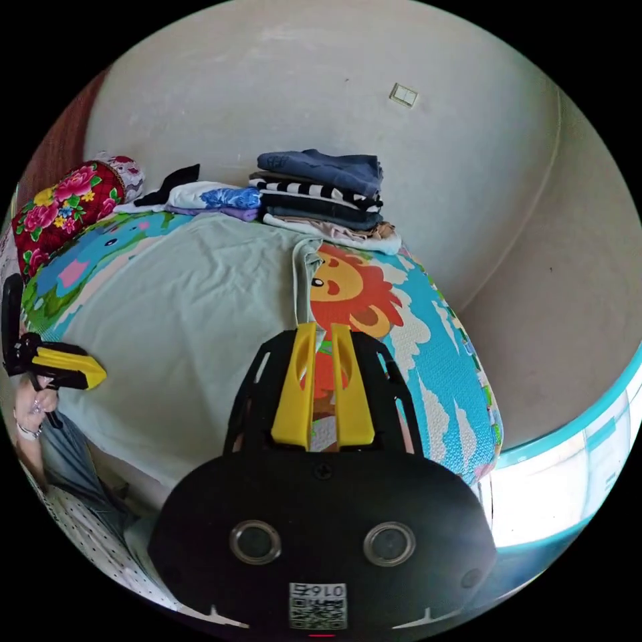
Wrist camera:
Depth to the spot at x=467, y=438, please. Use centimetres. Estimated at 28.4 cm.
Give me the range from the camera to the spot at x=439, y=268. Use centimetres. Looks like 135.0 cm.
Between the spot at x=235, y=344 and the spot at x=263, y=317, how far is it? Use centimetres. Roughly 7.8 cm in a straight line.
